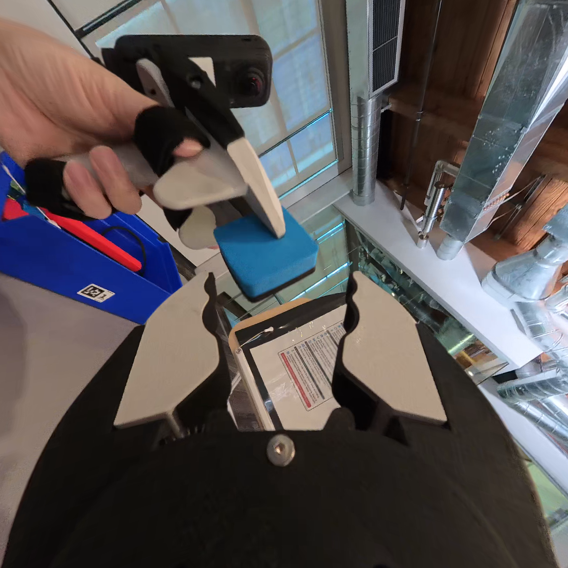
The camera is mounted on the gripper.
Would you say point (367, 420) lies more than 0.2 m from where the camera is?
no

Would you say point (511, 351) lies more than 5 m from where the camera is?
no

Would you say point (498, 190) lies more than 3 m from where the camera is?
no

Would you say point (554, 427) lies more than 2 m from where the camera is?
yes

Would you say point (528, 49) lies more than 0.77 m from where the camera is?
yes

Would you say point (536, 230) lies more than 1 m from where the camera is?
yes

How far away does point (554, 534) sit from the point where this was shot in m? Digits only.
2.49

